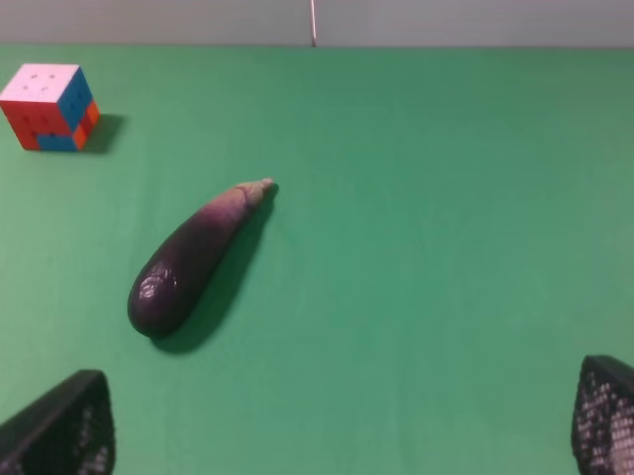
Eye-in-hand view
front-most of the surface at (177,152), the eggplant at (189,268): the eggplant at (189,268)
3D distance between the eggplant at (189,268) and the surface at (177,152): 170 mm
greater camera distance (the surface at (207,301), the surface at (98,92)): the surface at (98,92)
